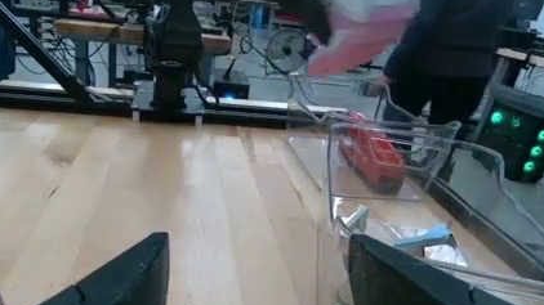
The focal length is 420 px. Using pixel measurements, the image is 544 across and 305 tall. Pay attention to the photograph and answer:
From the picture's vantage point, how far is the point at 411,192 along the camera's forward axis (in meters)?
0.572

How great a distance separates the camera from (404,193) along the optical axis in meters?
0.568

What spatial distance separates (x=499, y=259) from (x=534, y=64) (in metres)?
3.496

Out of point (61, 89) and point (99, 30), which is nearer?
point (61, 89)

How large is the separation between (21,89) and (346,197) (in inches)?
22.75

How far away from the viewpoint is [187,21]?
67.5cm

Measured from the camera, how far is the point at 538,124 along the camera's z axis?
3100 millimetres

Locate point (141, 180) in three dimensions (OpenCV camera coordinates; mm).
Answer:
(-160, 34, 495)

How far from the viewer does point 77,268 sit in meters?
0.328

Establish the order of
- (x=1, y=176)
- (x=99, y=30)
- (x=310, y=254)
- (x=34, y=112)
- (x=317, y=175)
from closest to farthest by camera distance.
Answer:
1. (x=310, y=254)
2. (x=1, y=176)
3. (x=317, y=175)
4. (x=34, y=112)
5. (x=99, y=30)

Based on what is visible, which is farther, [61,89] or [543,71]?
[543,71]

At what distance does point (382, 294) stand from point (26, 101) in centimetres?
72.8

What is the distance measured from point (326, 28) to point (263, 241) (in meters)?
0.206

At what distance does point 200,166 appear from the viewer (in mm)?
560

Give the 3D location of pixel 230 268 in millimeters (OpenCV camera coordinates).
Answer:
(-38, 104, 365)

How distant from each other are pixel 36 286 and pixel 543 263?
0.475 m

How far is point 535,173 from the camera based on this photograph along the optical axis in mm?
3191

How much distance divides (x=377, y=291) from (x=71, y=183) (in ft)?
1.468

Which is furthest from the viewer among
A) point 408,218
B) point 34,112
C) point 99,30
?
point 99,30

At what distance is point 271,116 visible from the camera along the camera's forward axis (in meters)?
0.772

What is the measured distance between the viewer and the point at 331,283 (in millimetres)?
359

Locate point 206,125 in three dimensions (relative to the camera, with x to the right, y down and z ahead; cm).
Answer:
(-11.5, -4.7, 72.8)

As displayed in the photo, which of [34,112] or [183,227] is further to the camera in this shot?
[34,112]
